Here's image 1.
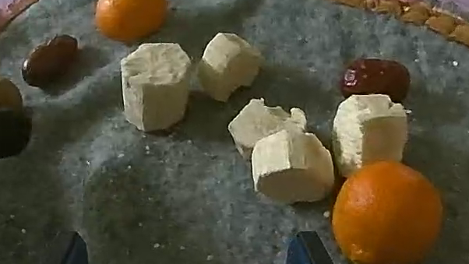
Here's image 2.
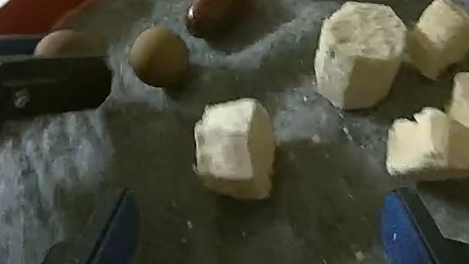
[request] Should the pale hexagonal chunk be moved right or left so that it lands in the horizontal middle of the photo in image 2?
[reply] left
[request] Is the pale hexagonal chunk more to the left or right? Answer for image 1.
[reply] left
